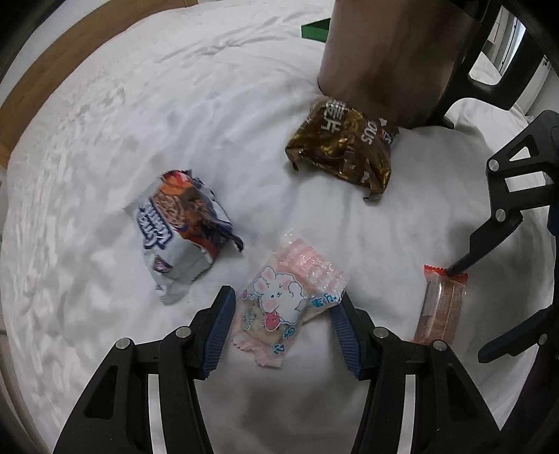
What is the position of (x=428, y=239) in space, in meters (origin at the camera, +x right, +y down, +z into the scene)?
(0.096, 0.003, 0.117)

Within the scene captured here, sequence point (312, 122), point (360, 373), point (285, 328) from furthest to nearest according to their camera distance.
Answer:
point (312, 122) → point (285, 328) → point (360, 373)

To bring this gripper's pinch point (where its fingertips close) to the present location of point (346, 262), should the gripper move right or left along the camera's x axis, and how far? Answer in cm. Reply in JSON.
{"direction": "right", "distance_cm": 3.7}

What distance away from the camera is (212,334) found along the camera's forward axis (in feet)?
0.26

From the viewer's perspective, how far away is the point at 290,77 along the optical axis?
17.9 cm

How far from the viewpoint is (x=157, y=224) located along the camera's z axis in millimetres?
109

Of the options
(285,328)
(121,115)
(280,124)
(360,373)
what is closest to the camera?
(360,373)

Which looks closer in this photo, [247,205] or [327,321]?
[327,321]

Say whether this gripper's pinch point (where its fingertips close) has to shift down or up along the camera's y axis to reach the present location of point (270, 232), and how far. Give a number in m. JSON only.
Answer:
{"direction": "up", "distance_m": 0.037}

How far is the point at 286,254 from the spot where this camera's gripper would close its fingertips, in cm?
2.9

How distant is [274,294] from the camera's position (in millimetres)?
106

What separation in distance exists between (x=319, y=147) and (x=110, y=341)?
198 mm

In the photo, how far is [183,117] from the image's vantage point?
0.17m

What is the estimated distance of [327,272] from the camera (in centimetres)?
10.9

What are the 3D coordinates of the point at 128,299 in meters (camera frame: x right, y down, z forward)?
(-0.104, 0.044, 0.115)

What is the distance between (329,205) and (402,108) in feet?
0.43

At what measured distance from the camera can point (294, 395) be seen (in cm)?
9.3

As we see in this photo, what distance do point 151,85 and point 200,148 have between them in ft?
0.73

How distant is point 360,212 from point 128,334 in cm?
17.3

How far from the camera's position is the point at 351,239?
12.2 centimetres

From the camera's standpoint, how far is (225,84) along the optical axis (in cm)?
18.2

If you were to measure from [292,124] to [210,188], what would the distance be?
0.08 m

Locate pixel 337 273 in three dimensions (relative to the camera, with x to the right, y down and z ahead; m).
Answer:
(0.030, 0.020, 0.110)

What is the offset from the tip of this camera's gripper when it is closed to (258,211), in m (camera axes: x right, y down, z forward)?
(-0.014, -0.050, 0.003)

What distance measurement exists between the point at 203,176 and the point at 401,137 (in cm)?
16.4

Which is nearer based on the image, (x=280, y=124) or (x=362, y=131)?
(x=362, y=131)

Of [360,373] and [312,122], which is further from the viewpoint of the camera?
[312,122]
